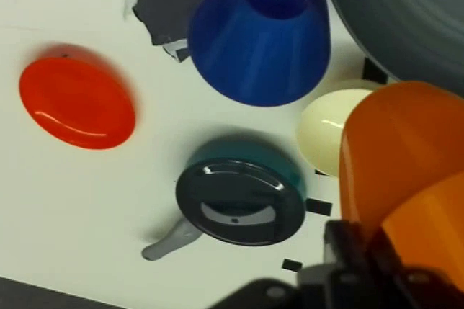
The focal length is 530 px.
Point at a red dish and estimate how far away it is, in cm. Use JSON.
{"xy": [77, 99], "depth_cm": 42.3}
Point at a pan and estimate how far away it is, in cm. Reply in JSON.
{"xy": [241, 193], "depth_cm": 43.8}
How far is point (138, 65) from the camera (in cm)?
40.2
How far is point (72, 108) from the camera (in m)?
0.429
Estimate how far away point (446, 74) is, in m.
0.316
